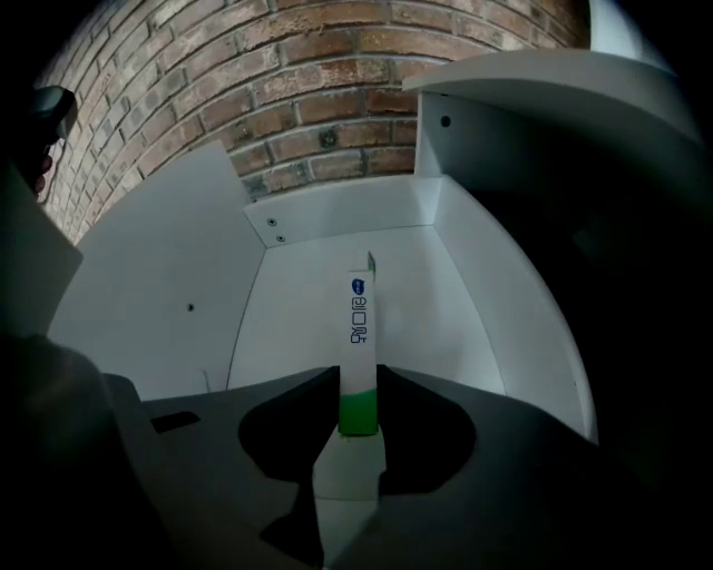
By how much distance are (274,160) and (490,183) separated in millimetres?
407

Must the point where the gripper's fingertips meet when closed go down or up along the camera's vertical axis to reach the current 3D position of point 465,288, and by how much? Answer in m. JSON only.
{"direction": "up", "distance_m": 0.048}

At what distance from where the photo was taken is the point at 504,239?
0.398 ft

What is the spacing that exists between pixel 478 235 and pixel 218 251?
29.9 centimetres

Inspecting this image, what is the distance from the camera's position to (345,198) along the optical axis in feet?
0.703

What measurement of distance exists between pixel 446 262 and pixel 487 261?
0.209ft

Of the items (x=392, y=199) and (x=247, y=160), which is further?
(x=247, y=160)

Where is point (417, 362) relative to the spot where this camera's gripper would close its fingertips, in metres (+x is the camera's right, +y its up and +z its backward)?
(0.065, -0.024, -0.046)

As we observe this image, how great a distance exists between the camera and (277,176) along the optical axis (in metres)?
0.307

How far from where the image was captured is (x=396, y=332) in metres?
0.172

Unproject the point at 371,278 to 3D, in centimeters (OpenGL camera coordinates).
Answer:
(1.0, 0.4, -12.0)

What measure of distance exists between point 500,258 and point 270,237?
306mm

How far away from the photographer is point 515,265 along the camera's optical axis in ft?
0.368

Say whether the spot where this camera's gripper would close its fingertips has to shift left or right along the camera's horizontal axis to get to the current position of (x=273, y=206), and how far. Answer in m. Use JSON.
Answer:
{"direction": "left", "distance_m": 0.114}

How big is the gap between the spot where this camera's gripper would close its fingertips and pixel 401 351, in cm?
7.5

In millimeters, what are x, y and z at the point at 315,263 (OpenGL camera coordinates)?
(-60, 30, -235)

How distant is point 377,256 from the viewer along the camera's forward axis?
228 mm

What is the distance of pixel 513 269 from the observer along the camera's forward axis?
114 millimetres

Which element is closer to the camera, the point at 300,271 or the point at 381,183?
the point at 381,183

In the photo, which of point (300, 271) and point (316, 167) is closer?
point (300, 271)

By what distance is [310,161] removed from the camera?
29.3cm

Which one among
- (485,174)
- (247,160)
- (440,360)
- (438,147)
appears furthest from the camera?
(247,160)

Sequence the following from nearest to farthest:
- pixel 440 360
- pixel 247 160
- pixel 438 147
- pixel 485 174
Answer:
pixel 440 360
pixel 438 147
pixel 485 174
pixel 247 160

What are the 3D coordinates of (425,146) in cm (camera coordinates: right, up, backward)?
(9.0, 18.5, -18.0)

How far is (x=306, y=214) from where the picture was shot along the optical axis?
0.228 meters

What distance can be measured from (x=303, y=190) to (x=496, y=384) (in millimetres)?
319

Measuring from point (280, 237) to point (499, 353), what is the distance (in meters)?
0.323
